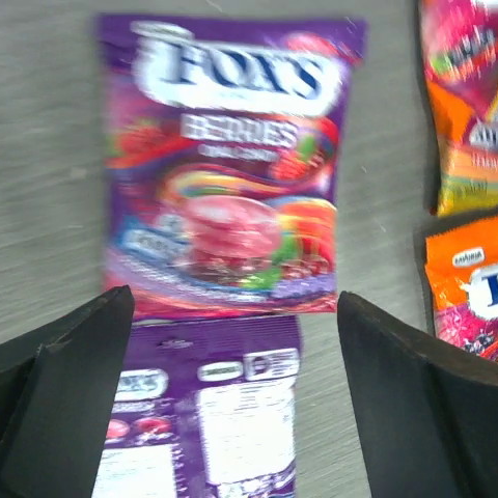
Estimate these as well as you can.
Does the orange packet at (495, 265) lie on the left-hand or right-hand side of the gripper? Pretty sure it's right.
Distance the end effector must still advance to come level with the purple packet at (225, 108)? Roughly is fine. About 0.10 m, forward only.
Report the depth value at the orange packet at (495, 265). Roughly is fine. 0.26 m or so.
